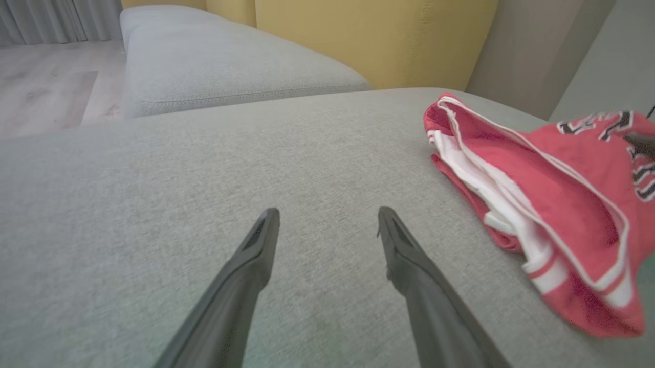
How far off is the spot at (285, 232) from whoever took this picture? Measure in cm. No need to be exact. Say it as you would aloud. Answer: fourteen centimetres
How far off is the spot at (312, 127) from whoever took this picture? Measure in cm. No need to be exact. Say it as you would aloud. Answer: twenty-six centimetres
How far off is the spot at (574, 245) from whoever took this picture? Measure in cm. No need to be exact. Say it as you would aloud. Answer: thirteen centimetres
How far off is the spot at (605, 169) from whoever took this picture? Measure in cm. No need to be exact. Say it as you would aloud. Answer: eighteen centimetres
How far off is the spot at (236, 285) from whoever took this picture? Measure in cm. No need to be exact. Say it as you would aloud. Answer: seven centimetres
